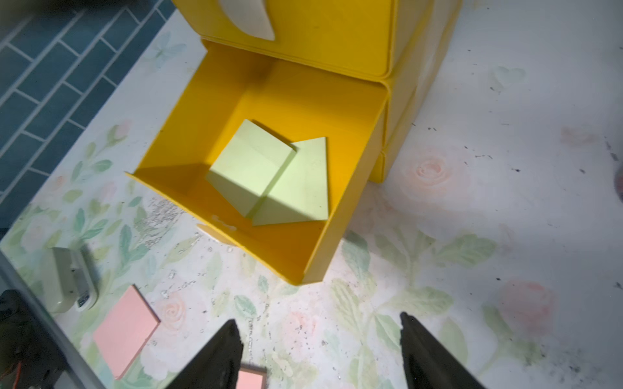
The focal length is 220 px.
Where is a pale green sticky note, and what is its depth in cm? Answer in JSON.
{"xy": [250, 165], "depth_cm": 22.5}
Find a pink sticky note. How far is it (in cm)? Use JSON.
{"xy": [126, 328], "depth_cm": 29.5}
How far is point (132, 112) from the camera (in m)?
0.46
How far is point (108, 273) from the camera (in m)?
0.34
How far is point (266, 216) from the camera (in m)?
0.21
